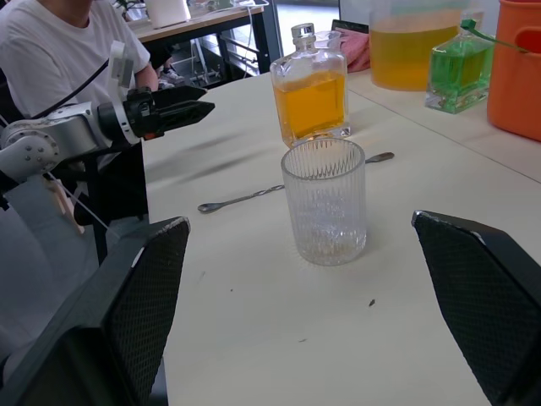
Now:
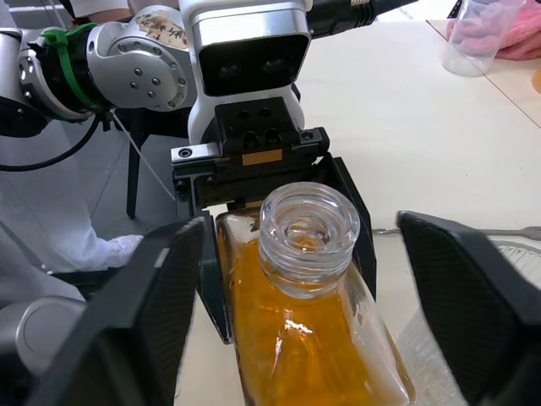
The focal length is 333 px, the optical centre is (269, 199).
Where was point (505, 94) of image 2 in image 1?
[354, 91]
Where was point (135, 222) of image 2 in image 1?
hidden
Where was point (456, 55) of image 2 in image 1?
hidden
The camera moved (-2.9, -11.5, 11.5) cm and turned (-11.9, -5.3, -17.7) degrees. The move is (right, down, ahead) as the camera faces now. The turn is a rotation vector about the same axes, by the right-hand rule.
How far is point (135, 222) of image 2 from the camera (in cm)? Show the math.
In image 1: hidden, so can't triangulate
Depth by eye ≈ 126.0 cm
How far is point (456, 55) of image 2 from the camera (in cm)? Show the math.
In image 1: hidden, so can't triangulate
Depth by eye ≈ 45.5 cm
